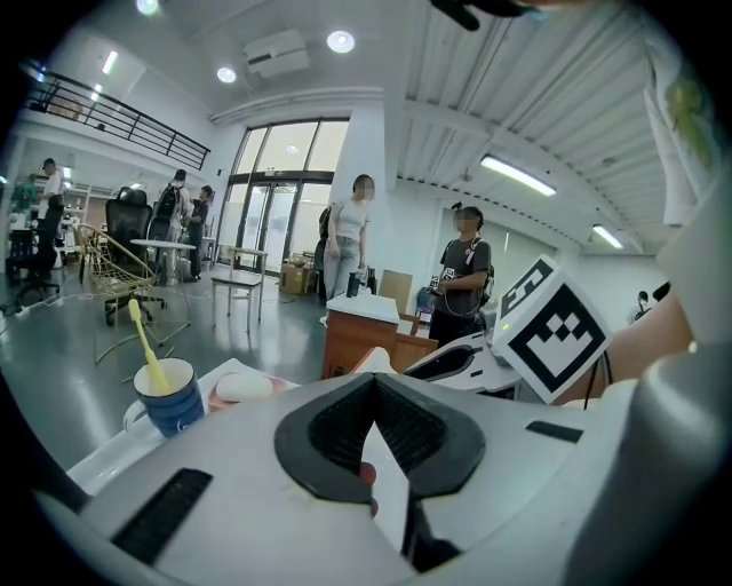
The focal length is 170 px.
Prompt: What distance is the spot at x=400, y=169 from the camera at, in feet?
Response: About 9.3 ft

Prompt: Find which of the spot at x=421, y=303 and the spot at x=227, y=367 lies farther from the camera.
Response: The spot at x=421, y=303

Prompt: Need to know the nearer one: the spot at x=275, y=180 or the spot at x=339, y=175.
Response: The spot at x=339, y=175

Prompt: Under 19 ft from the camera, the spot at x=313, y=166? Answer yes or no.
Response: Yes

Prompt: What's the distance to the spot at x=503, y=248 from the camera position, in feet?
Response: About 10.8 ft

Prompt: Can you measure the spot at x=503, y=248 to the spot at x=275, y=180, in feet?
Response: About 18.8 ft

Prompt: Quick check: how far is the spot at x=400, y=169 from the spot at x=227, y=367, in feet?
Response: About 11.9 ft

